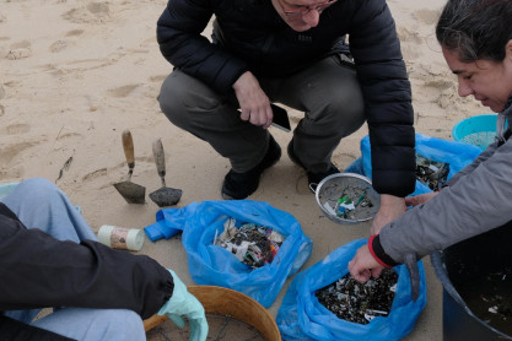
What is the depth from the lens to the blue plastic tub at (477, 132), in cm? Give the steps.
Edges: (451, 131), (497, 131)
True size parallel to the image plane: about 21.1 cm
Size in the image = 497 - 451 = 46 px
Focal length: about 620 px
Depth = focal length * true size / size in the image = 620 * 21.1 / 46 = 284.4 cm
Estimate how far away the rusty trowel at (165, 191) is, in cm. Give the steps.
Edges: (153, 143), (177, 204)
True size parallel to the image plane: about 29.6 cm
Size in the image = sqrt((177 - 153)^2 + (204 - 143)^2) = 66 px
Depth = focal length * true size / size in the image = 620 * 29.6 / 66 = 278.1 cm
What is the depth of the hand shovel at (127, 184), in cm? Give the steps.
Edges: (123, 131), (141, 204)
True size parallel to the image plane: about 33.3 cm
Size in the image = sqrt((141 - 123)^2 + (204 - 131)^2) = 75 px
Depth = focal length * true size / size in the image = 620 * 33.3 / 75 = 275.3 cm
